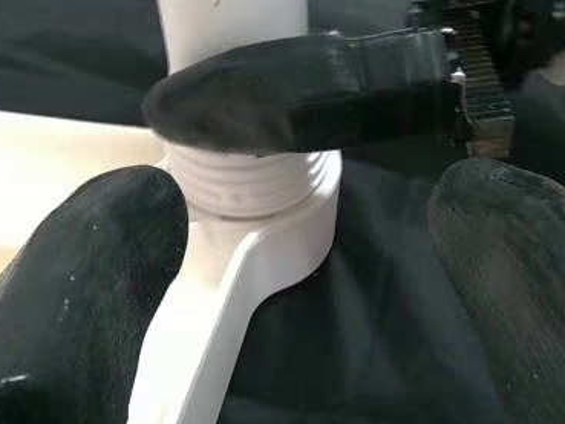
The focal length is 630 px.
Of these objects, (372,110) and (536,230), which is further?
(372,110)

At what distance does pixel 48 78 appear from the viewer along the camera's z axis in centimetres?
27.8

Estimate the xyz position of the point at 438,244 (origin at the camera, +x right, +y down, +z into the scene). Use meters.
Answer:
(0.025, 0.005, 0.103)

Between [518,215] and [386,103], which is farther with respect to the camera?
[386,103]

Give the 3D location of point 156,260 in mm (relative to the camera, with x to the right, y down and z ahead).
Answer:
(-18, 7, 90)

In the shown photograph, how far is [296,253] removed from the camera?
0.656 ft

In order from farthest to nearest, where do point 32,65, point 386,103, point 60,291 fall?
point 32,65
point 386,103
point 60,291

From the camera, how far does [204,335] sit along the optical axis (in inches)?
6.41

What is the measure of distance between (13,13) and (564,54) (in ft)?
0.874

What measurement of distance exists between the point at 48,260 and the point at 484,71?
10.8cm

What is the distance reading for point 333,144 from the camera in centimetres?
14.1

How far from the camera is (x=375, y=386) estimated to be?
19.4cm

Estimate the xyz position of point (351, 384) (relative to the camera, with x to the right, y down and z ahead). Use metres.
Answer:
(0.020, 0.052, 0.194)

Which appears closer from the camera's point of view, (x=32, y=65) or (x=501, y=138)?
(x=501, y=138)

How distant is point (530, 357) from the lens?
0.074 meters

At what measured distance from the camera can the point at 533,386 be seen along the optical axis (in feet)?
0.244

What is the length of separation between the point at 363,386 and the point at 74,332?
0.144 m

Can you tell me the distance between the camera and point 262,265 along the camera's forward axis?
7.60 inches

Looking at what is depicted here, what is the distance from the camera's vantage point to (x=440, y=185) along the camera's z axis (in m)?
0.101

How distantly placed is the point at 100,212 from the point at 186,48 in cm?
8.7

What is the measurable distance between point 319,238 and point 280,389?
4.8 centimetres

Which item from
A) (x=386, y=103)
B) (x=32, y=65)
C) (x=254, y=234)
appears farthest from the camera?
(x=32, y=65)

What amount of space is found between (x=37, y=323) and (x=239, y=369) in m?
0.141
